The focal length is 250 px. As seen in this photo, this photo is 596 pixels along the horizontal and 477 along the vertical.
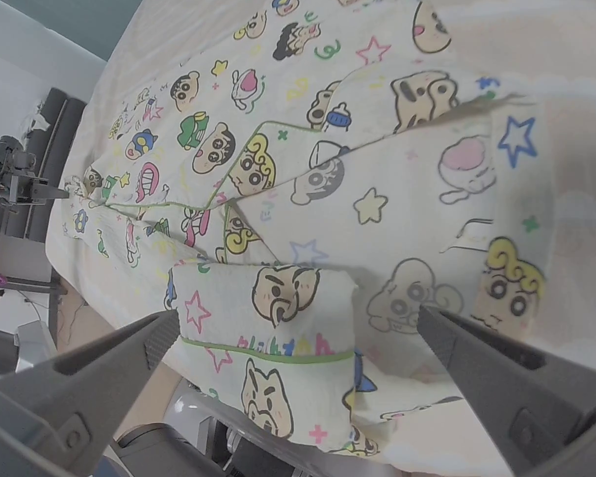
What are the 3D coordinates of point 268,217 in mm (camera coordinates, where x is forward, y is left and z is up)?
(186, 22, 15)

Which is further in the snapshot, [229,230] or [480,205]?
[229,230]

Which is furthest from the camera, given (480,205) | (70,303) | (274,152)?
(70,303)

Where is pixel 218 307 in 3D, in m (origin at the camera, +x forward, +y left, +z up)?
(0.158, 0.050, -0.045)

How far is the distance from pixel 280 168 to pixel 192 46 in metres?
0.318

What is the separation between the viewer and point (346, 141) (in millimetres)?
155

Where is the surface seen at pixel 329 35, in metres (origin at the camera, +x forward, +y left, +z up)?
(0.163, -0.028, 0.163)

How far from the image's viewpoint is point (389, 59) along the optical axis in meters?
0.142

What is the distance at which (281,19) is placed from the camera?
198 millimetres

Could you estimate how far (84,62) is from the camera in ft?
4.457

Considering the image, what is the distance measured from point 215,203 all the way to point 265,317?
111mm

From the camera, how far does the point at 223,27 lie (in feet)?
0.893

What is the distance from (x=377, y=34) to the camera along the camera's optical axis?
143mm

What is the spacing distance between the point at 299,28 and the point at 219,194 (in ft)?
0.570

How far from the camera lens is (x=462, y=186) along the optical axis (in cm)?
12.3

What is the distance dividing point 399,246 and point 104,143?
21.98 inches

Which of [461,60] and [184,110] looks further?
[184,110]

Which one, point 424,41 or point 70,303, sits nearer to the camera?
point 424,41

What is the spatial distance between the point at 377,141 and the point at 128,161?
0.344m

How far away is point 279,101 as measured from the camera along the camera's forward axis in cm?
19.3

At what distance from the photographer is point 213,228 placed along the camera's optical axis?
203 mm

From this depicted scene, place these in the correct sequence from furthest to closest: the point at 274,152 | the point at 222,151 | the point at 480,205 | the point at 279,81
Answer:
1. the point at 222,151
2. the point at 279,81
3. the point at 274,152
4. the point at 480,205

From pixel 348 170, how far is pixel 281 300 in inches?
3.51
